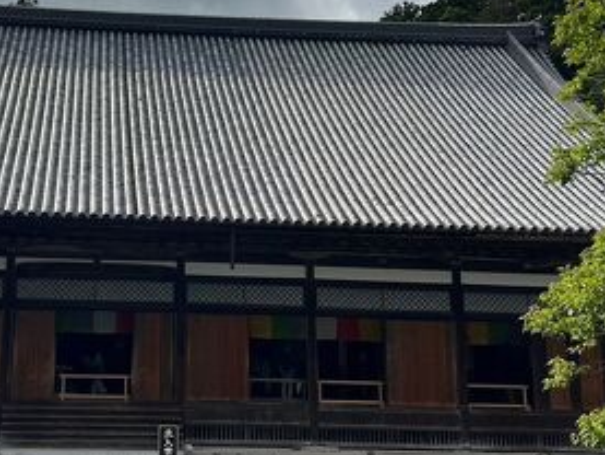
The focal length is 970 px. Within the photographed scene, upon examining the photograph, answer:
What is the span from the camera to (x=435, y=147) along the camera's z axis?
22.4 metres

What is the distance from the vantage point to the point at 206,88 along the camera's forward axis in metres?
24.7

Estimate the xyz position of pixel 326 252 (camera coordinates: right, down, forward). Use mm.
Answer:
(427, 460, 18559)

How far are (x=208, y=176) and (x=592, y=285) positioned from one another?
11419mm

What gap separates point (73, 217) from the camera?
16.5 m

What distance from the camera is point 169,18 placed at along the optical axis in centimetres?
2773

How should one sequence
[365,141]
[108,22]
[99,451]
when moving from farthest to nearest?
[108,22] → [365,141] → [99,451]

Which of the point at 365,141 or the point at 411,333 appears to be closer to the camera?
the point at 411,333

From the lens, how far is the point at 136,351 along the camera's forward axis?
18.0 meters

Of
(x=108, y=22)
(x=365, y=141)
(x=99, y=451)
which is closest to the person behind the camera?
(x=99, y=451)

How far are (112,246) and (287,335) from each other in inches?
147

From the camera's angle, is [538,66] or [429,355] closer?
[429,355]

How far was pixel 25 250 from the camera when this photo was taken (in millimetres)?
17471

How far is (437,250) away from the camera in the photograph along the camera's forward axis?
18807mm

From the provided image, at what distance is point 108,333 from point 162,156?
3.92m

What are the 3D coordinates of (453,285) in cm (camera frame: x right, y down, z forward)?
(280, 107, 1909)

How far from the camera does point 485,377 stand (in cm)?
1987

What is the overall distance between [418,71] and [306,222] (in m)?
11.4

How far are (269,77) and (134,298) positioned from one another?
987cm

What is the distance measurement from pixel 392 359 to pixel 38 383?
21.7 ft

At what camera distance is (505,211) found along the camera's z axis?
18.8 metres

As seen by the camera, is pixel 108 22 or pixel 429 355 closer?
pixel 429 355

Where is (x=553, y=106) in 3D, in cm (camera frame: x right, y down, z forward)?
(634, -313, 2575)
